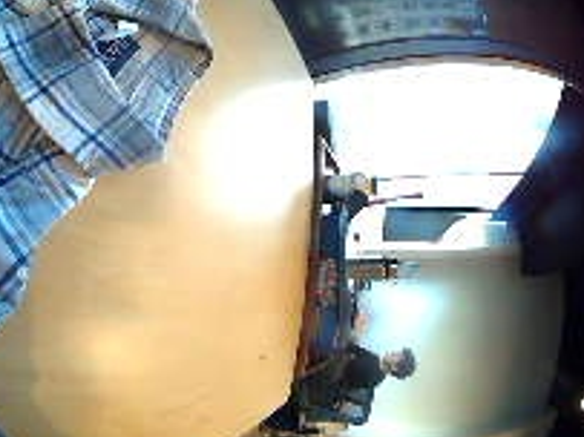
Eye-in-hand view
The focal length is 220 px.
How far away from the viewer does the surface at x=257, y=251 sit?
[A] 10 inches
[B] 20 inches
[C] 39 inches
[A] 10 inches
Which one is deeper in the image, the surface at x=243, y=403 or the surface at x=266, y=58?
[A] the surface at x=243, y=403
[B] the surface at x=266, y=58
[B] the surface at x=266, y=58
Compute the depth of the surface at x=237, y=415 in camera coordinates.
[A] 4 inches
[B] 8 inches
[B] 8 inches
So how far away from us is the surface at x=205, y=12 in this picture?
[A] 3 inches
[B] 29 inches
[C] 7 inches
[D] 14 inches
[C] 7 inches
How far is the surface at x=237, y=415 away from the surface at x=257, y=251?
[A] 8 inches
[B] 4 inches
[A] 8 inches
At what distance from the camera does the surface at x=220, y=139 appear?
[A] 4 inches
[B] 14 inches
[C] 8 inches
[C] 8 inches
